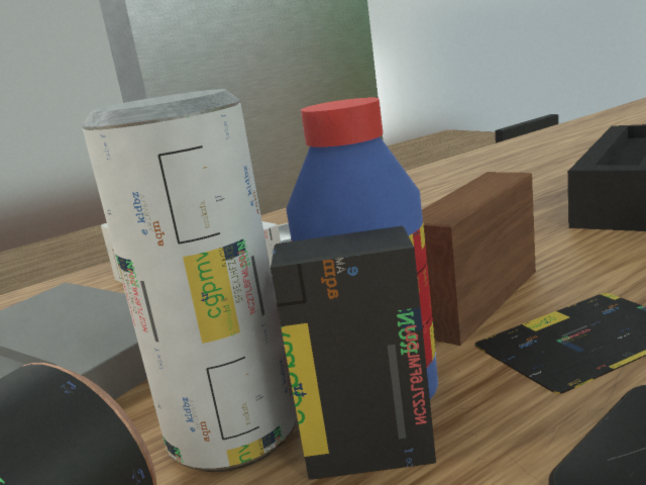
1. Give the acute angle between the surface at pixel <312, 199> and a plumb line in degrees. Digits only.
29
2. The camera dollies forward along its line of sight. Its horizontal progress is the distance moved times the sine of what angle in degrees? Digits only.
72
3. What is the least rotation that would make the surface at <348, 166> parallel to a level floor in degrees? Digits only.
60
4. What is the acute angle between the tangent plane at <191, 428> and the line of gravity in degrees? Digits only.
0
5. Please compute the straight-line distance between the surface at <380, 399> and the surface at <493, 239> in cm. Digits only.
13
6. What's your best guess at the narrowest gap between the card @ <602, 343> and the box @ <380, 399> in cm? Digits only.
5
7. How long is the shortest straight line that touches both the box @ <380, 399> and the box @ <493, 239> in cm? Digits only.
6
